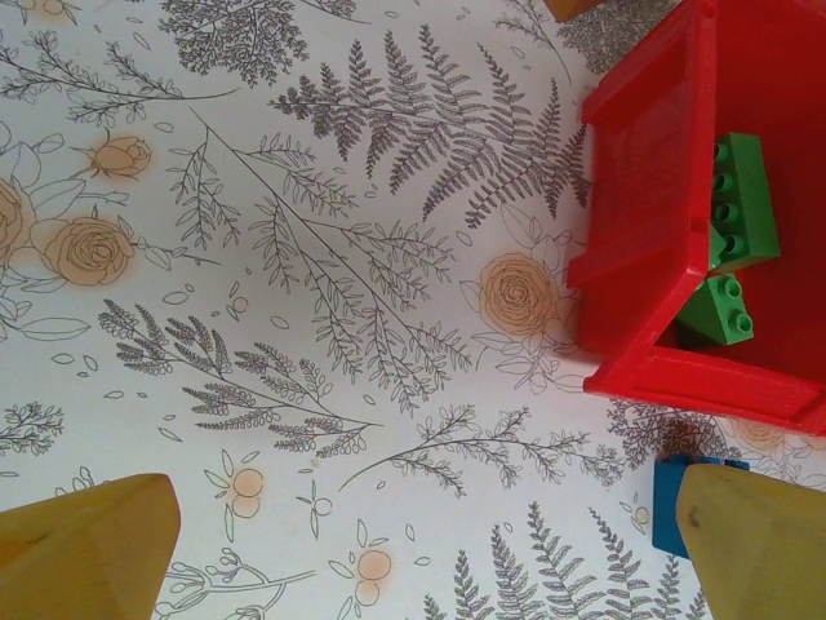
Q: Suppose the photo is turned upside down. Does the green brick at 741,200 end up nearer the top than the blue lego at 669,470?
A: no
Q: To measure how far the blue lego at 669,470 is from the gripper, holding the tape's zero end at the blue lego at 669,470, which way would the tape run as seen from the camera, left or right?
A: left
